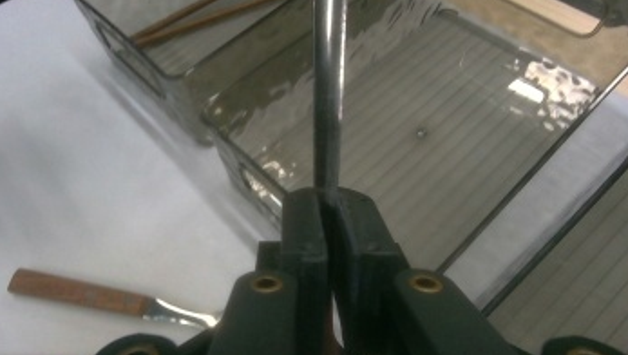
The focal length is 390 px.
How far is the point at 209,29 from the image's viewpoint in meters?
0.368

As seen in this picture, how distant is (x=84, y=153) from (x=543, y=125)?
0.355 metres

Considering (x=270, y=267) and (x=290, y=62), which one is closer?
(x=270, y=267)

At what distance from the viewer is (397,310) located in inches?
2.67

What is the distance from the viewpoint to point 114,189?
11.21 inches

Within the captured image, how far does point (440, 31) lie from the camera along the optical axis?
35.6 cm

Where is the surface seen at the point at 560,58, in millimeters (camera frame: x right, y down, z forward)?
(195, -94, 328)

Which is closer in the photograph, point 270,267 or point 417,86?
point 270,267

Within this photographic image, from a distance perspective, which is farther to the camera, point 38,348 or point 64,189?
point 64,189

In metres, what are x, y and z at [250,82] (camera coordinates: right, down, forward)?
(-0.039, -0.058, 0.239)

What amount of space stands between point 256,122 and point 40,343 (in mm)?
196

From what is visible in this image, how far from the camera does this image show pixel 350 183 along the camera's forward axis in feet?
0.922

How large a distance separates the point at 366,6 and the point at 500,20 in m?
0.135

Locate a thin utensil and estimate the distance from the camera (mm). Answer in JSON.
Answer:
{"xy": [328, 84], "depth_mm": 86}

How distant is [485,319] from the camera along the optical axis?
61 millimetres

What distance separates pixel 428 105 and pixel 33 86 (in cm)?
34.3

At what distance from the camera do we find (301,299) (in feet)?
0.242

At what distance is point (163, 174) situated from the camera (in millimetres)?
291
